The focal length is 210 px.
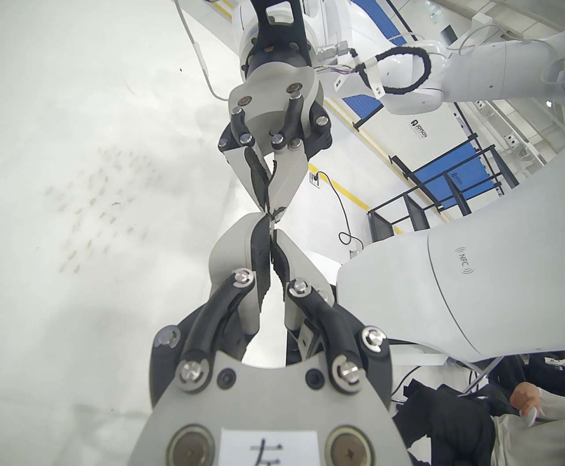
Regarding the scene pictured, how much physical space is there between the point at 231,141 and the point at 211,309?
128 mm

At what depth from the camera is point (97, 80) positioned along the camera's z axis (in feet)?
0.796

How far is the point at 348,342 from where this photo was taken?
0.218 feet

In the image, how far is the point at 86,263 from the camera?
17.4cm

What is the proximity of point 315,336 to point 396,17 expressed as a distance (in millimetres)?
3689

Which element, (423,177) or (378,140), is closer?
(378,140)

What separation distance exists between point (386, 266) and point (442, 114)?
4.225 m

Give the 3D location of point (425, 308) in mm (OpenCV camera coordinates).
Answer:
(224, 111, 305)

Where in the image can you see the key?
(271, 223)

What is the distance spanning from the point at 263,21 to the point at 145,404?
32.0 centimetres

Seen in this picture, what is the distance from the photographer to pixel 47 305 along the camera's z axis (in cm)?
14.8

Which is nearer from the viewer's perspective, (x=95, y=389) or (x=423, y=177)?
(x=95, y=389)

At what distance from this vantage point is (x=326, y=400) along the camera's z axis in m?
0.056

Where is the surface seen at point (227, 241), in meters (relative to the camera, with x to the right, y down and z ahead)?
(-0.023, 0.004, 0.101)

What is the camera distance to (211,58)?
0.428 m

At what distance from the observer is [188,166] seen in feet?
0.920

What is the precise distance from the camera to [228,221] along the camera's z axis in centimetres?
29.2

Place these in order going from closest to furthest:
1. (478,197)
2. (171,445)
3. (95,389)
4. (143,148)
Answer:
(171,445)
(95,389)
(143,148)
(478,197)
